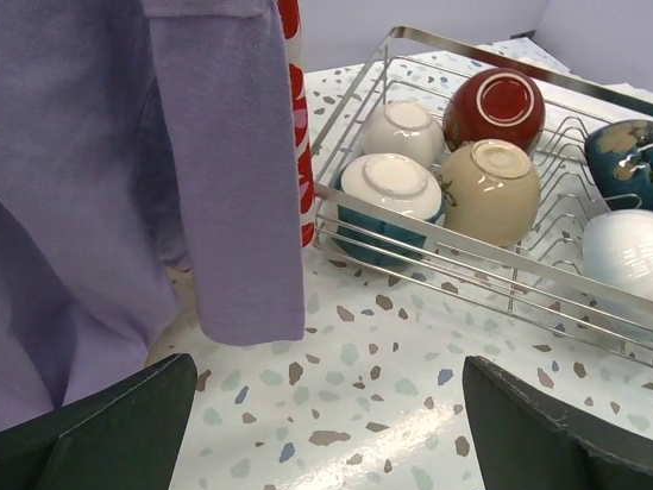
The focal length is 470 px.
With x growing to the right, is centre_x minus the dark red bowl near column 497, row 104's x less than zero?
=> yes
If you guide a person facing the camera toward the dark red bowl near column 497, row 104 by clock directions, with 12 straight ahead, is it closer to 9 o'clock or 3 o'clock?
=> 9 o'clock
